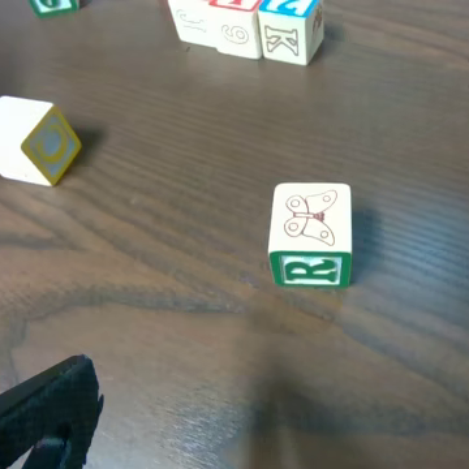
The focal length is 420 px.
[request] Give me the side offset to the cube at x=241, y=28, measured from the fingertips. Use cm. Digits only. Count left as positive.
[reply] 3.3
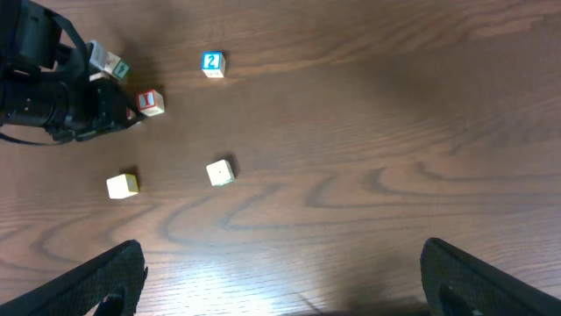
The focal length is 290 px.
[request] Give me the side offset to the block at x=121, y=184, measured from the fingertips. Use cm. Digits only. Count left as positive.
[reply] 24.0
